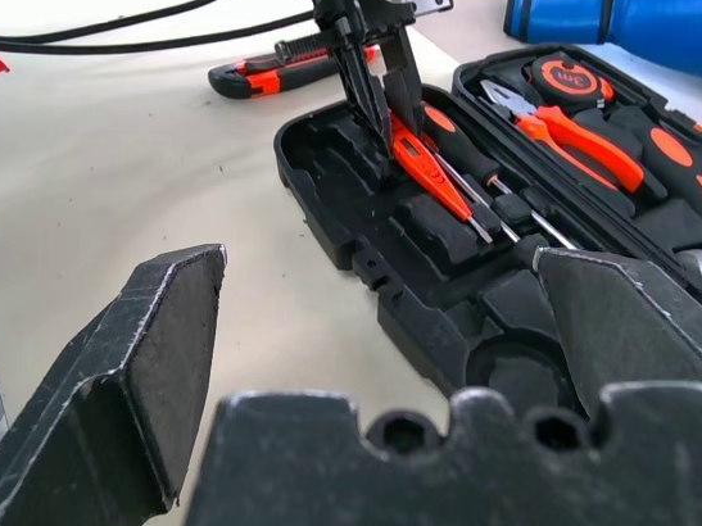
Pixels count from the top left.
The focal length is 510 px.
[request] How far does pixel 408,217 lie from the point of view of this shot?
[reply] Close to 28.7 cm.
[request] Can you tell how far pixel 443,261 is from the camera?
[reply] The depth is 27.0 cm.
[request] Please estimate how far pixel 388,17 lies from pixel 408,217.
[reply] Roughly 10.8 cm.
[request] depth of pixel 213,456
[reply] It's about 4.7 cm away.
